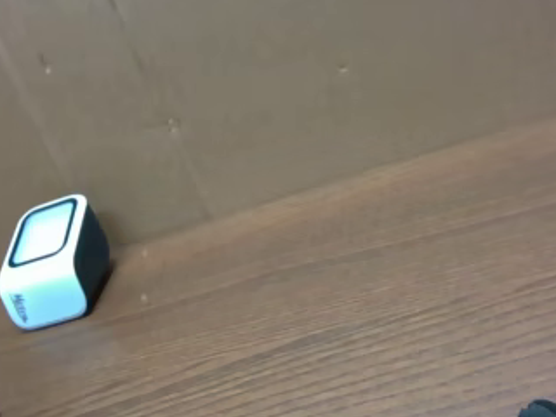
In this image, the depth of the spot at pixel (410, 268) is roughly 437 mm.
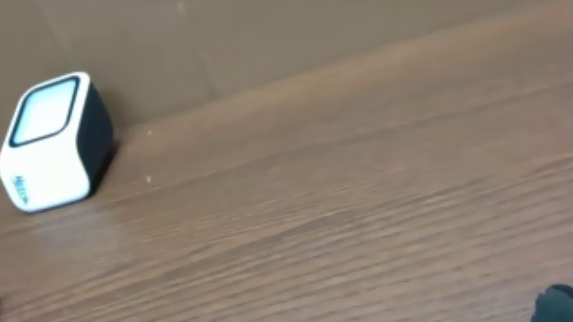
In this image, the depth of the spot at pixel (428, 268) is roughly 345 mm.
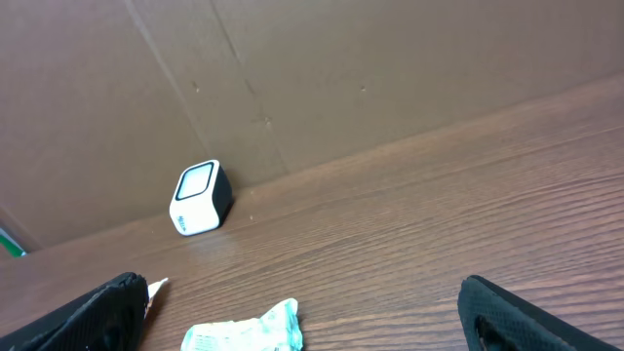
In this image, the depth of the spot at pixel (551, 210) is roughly 322 mm.
